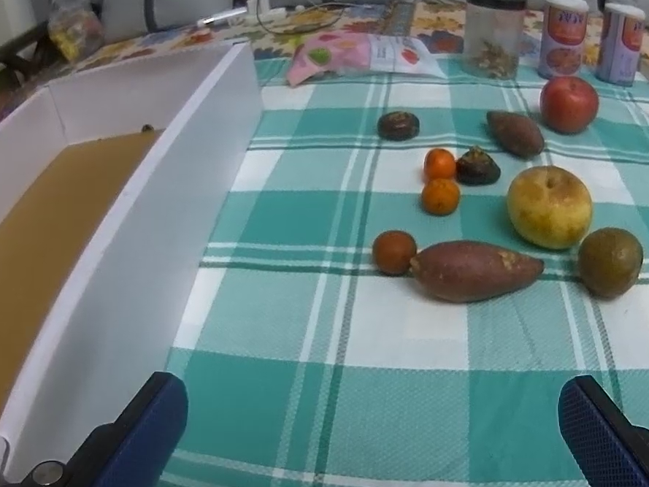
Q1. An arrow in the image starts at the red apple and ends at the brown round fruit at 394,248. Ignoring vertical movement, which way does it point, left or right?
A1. left

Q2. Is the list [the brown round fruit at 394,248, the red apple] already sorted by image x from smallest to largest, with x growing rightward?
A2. yes

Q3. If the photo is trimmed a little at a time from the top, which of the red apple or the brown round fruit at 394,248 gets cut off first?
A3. the red apple

